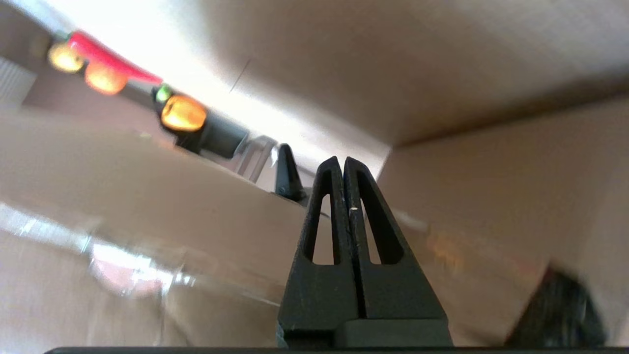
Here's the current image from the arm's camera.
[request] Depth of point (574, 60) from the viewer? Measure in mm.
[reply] 166 millimetres
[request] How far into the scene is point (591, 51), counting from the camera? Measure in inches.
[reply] 6.1 inches
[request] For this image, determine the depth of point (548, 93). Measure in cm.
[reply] 19.6 centimetres
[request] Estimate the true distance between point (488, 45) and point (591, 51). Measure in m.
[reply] 0.049 metres
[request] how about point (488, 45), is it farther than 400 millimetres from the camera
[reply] no
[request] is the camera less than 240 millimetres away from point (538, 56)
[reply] yes
